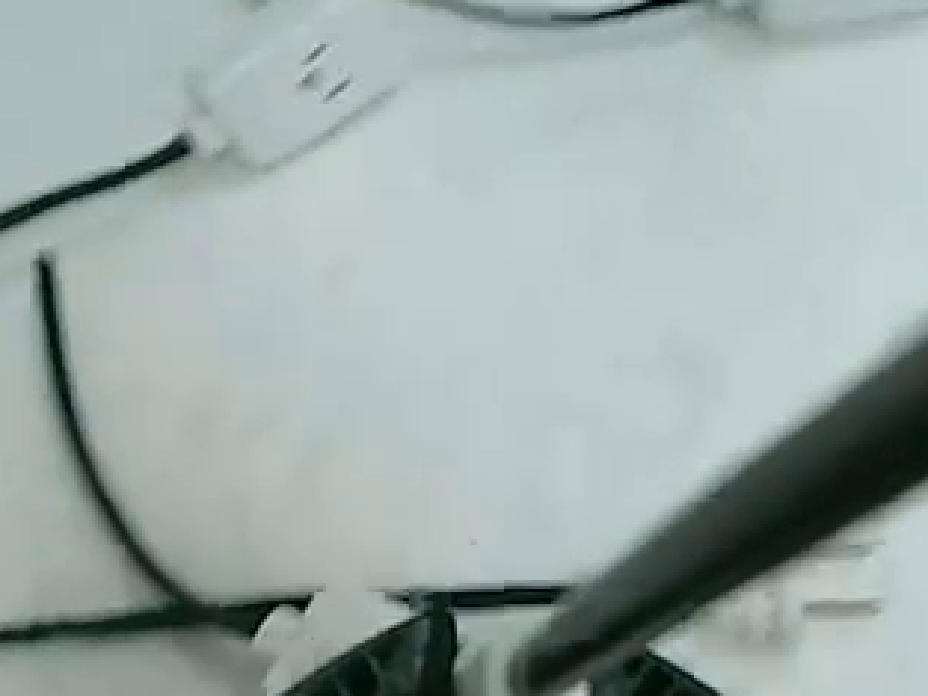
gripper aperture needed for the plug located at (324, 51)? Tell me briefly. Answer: Measured across, the plug located at (324, 51) comes to 29 millimetres.
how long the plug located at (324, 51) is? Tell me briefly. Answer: The estimate for the length of the plug located at (324, 51) is 57 millimetres.
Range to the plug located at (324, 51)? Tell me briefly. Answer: Measured from the camera, the plug located at (324, 51) is 312 millimetres away.
